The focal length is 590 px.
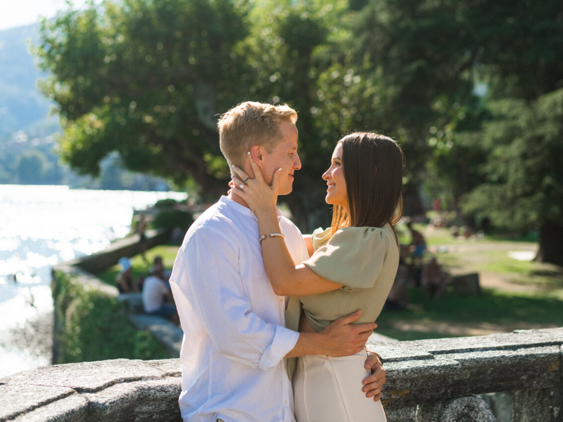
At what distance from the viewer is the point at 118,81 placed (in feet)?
50.1

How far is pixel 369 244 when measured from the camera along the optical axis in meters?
2.13

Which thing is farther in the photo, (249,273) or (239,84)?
(239,84)

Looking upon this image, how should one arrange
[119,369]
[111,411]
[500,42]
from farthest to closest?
[500,42] > [119,369] > [111,411]

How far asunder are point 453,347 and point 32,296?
72.7 ft

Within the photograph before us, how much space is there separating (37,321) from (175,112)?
852 centimetres

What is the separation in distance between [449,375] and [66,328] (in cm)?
1393

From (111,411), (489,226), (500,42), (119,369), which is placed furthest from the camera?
(489,226)

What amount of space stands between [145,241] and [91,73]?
12.8m

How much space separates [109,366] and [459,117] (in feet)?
108

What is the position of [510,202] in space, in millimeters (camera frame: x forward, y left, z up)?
(17430, -6836, 266)

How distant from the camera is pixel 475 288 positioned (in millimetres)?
15467

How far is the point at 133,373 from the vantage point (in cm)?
236

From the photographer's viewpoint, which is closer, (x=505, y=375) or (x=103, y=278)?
(x=505, y=375)

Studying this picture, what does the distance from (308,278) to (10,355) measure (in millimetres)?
16378

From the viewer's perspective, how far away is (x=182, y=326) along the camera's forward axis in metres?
2.22

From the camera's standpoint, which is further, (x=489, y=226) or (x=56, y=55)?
(x=489, y=226)

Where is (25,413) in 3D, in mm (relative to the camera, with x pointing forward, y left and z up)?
(1842, 803, -635)

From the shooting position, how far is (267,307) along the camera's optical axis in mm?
2153

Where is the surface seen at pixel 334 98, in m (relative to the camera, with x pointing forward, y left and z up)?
(16.32, -1.49, 3.15)

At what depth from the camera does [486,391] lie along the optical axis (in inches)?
107

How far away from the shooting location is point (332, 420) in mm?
2141

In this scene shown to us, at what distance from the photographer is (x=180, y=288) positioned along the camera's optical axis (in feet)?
7.05
